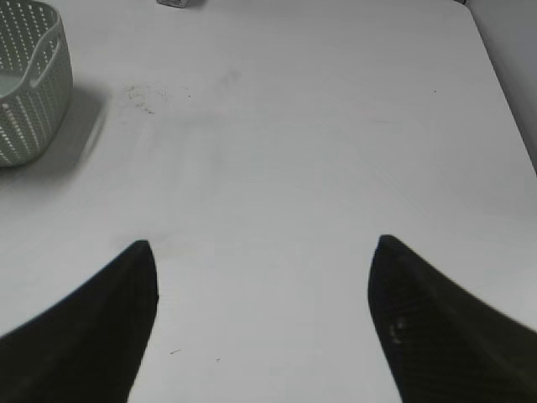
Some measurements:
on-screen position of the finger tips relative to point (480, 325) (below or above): above
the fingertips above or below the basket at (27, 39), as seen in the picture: below
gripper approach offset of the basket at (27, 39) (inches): 13
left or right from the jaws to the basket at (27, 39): left
